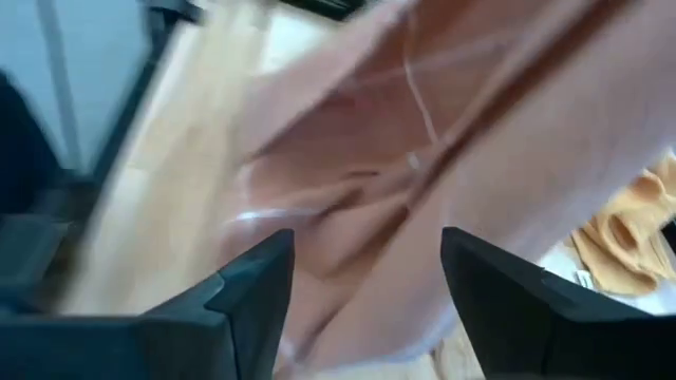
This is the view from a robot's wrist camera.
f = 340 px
In three-dimensional space, how far apart are the spot at x=481, y=360 and the spot at x=287, y=296?
Around 5.2 cm.
Find the depth of the spot at x=287, y=296.
Around 9.5 cm.
Please tell me the depth of the spot at x=212, y=207 as seen from the camera.
Around 29.2 cm.
